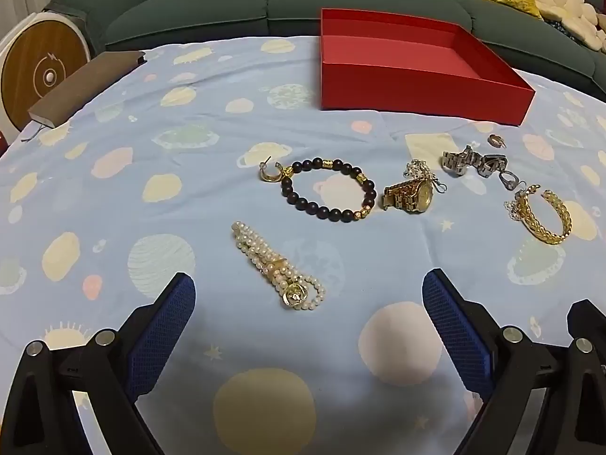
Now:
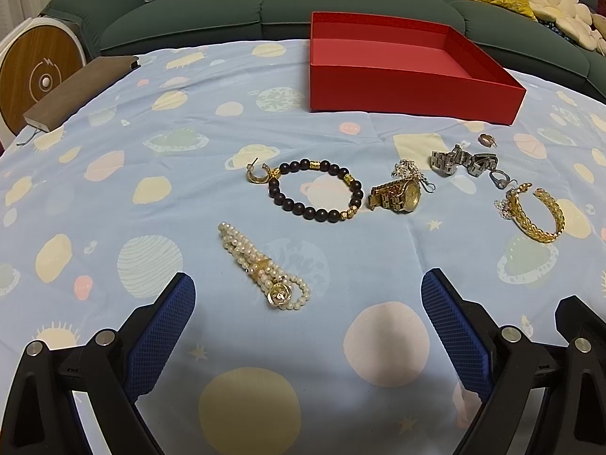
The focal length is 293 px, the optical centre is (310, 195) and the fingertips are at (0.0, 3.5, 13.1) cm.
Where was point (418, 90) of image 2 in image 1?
[428, 90]
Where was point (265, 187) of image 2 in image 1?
[278, 186]
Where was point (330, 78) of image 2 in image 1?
[341, 76]
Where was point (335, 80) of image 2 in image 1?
[346, 78]
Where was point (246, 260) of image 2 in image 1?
[260, 260]
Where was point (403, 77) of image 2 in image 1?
[413, 76]
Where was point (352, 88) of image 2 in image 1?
[363, 86]
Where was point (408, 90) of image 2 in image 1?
[419, 89]
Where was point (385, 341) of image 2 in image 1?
[399, 341]
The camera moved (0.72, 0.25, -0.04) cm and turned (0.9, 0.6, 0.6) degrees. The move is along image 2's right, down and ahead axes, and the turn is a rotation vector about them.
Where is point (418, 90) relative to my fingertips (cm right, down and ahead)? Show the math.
Match in image 1: (428, 90)
Lens distortion: too large to triangulate
Depth ~ 25.5 cm
Right of the camera ~ 10.4 cm
Down from the camera ~ -10.0 cm
Offset = (right, down, depth) - fingertips = (10.4, -10.0, 25.5) - (0.0, 3.5, 13.1) = (10.4, -13.5, 12.4) cm
Is that point where the fingertips would close? no
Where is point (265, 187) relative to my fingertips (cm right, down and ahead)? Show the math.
Match in image 1: (278, 186)
Lens distortion: small
With the camera's turn undone = (278, 186) rotated by (-0.9, -0.6, -0.6) degrees = (275, 191)
Disparity in x = 275 - 265 = 10 px
Pixels from centre = 275 - 310 = -35 px
Depth = (focal length * move right - pixels from centre * move ahead) / disparity = (293 * 0.72 - (-35) * (-0.04)) / 10 = (210.96 - 1.4) / 10 = 209.56 / 10 = 21.0 cm
Right of the camera = (x - centre x) * depth / focal length = (265 - 310) * 21.0 / 293 = -3.2 cm
Down from the camera = (y - centre y) * depth / focal length = (187 - 195) * 21.0 / 293 = -0.6 cm
Offset = (right, down, depth) - fingertips = (-3.2, -0.6, 21.0) - (0.0, 3.5, 13.1) = (-3.2, -4.1, 7.9) cm
Is that point where the fingertips would close? no
